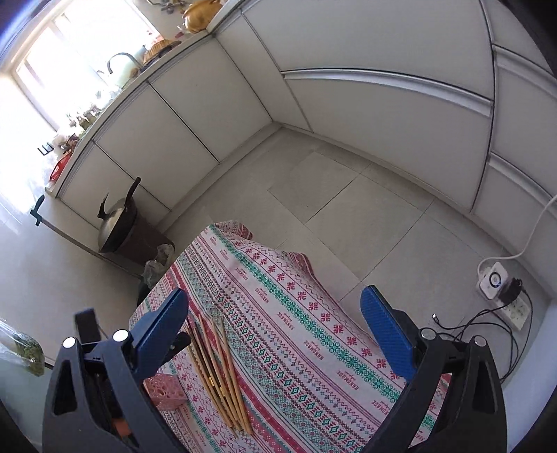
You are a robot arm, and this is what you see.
<question>The dark stand at column 142, row 237 is how far from the camera? Round it.</question>
<answer>91 cm</answer>
<question>farther from camera: the basket at column 165, row 390 or the plastic bag at column 158, row 265?</question>
<answer>the plastic bag</answer>
<question>Out of the chopsticks at column 235, row 400 and the spot at pixel column 169, row 94, which is closer in?</question>
<answer>the chopsticks at column 235, row 400</answer>
<question>Tell me the distance from the viewpoint to the spot at pixel column 420, row 225. Round it.</question>
<answer>54 cm</answer>
